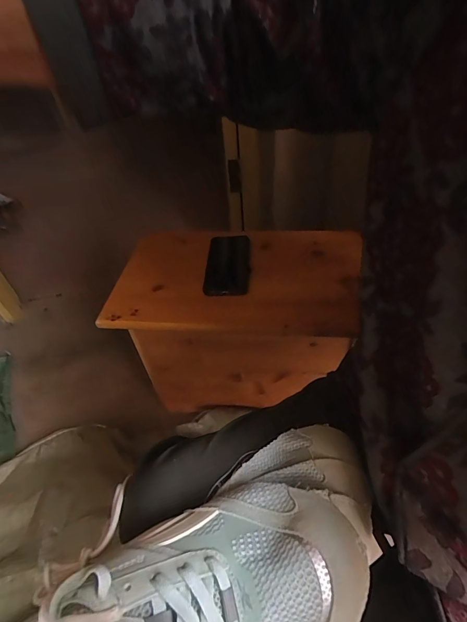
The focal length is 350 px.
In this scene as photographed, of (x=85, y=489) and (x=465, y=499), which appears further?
(x=85, y=489)

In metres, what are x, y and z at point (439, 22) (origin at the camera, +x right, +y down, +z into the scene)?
(0.110, -0.155, 0.188)

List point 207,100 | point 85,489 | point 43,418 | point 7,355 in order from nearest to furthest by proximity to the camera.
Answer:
point 207,100, point 85,489, point 43,418, point 7,355

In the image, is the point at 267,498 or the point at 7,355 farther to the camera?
the point at 7,355

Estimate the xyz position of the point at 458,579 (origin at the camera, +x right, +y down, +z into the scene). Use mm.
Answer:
(156, 185, 242)

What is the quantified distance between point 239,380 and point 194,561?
0.540 m

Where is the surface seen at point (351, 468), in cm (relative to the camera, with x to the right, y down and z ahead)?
(10.4, 13.9, 31.0)

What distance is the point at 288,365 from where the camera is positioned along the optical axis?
703mm

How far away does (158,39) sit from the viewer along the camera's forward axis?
0.260m

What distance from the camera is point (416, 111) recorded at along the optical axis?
0.206 meters

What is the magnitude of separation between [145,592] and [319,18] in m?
0.375

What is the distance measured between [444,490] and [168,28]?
37.5cm

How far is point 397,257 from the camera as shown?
9.71 inches

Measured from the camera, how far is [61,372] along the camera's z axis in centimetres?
94.0

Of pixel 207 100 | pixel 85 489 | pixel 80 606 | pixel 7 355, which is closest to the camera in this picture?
pixel 80 606

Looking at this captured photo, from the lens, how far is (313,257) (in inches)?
25.33

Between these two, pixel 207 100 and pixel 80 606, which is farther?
pixel 207 100

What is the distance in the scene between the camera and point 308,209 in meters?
0.908

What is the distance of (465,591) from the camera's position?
23.9cm

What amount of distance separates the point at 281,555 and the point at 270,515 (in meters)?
0.027

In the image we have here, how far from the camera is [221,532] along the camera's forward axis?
9.28 inches

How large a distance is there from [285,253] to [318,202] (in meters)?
0.314

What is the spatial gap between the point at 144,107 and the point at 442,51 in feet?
0.745
